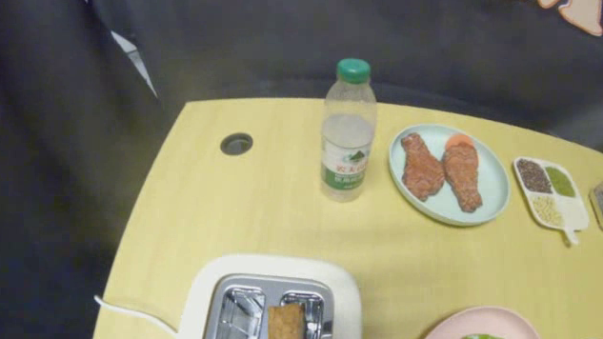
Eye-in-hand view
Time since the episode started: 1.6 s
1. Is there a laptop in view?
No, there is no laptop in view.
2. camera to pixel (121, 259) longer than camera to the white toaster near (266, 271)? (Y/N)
Y
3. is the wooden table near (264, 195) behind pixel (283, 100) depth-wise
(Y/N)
N
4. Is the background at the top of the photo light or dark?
Dark
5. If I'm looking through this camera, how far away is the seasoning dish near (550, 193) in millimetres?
Maybe 445 millimeters.
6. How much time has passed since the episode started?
1.6 s
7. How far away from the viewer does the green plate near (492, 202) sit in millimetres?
The camera is 435 millimeters from the green plate near (492, 202).
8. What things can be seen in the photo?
Table, toaster with bread, bottle, plate of meat, seasoning dish, part of a pink plate
